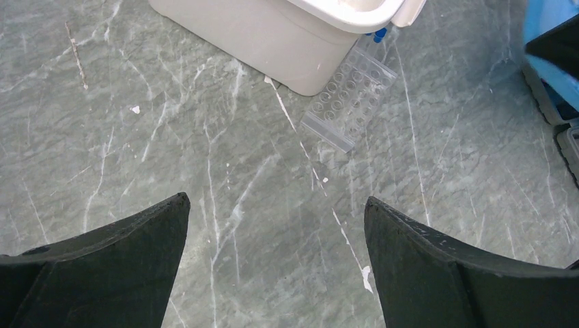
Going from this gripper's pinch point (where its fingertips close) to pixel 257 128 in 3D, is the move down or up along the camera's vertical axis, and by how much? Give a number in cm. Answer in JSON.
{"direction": "up", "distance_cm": 6.8}

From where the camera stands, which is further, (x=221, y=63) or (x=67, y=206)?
(x=221, y=63)

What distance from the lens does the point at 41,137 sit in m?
0.34

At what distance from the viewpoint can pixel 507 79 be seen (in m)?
0.49

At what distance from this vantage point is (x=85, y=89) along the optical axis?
0.37 meters

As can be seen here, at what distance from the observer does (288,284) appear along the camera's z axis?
1.147 feet

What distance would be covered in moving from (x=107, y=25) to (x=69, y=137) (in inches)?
6.42

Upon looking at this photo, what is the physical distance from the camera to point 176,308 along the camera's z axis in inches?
12.70

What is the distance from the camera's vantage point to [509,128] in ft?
1.53

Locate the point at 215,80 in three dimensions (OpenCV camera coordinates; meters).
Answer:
(-0.100, -0.115, 0.401)

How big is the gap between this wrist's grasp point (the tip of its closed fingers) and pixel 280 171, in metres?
0.23

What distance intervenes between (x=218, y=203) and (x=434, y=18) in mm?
469

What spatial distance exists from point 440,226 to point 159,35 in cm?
46.7

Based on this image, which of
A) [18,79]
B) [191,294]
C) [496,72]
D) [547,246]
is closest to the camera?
[191,294]

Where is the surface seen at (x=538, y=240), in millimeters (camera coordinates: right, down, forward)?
(362, 108, 423)

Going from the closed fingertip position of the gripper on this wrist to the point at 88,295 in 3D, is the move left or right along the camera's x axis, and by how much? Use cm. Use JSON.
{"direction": "left", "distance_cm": 4.5}

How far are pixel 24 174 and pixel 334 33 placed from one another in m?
0.37

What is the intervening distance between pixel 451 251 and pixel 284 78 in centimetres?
35.0

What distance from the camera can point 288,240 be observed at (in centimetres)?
36.3

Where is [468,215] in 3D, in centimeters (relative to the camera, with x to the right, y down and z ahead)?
(25.5, 7.0, 41.4)

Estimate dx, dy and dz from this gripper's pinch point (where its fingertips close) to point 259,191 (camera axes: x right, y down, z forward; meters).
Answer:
(-0.031, 0.015, 0.223)

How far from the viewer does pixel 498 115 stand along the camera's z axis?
1.539 feet

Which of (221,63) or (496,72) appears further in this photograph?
(496,72)

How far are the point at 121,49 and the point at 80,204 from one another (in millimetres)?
207

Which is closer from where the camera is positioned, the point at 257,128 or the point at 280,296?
the point at 280,296

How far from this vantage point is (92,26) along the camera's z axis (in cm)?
39.0

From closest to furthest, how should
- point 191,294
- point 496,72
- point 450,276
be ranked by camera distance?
point 450,276
point 191,294
point 496,72
